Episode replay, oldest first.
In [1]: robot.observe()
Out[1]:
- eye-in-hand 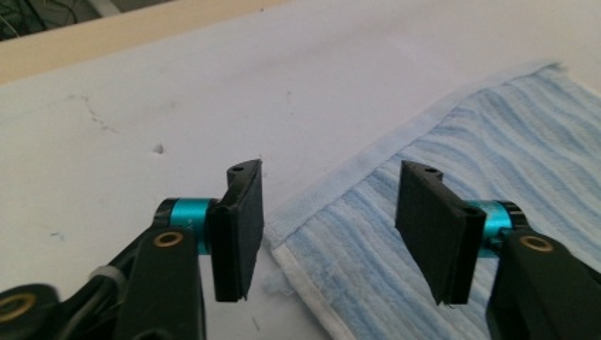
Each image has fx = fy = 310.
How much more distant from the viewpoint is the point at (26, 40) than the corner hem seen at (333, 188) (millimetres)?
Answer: roughly 58 mm
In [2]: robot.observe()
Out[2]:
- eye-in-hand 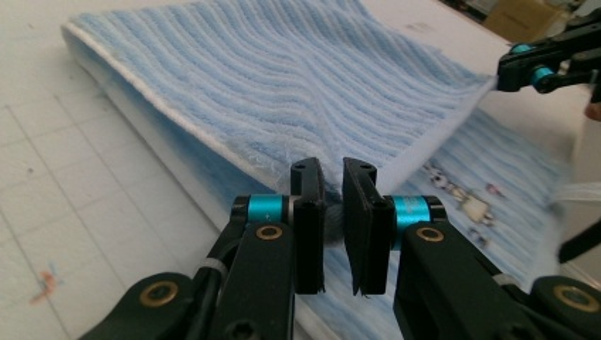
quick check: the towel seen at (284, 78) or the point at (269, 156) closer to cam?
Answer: the point at (269, 156)
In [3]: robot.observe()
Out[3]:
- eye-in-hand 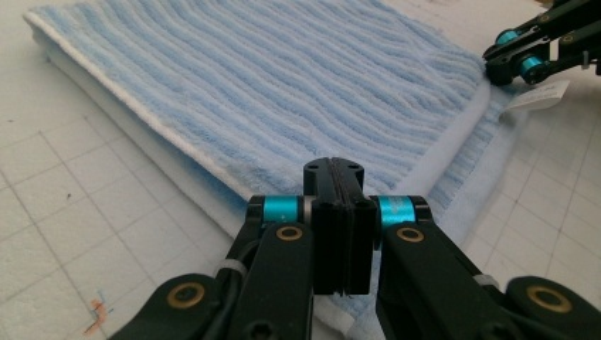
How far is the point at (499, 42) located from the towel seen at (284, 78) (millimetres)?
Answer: roughly 181 mm
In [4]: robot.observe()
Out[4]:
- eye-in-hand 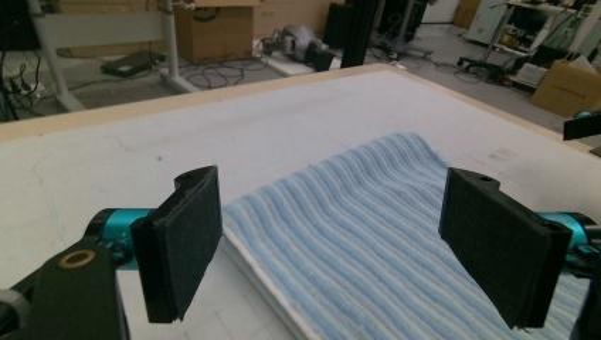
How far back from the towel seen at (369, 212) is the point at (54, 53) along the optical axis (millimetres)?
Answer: roughly 1129 mm
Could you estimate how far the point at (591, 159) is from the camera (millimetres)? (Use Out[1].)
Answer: roughly 182 mm
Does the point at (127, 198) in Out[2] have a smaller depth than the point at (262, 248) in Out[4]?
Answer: yep
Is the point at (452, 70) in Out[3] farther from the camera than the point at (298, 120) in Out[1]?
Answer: yep
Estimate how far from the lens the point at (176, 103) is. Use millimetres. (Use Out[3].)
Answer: roughly 169 mm
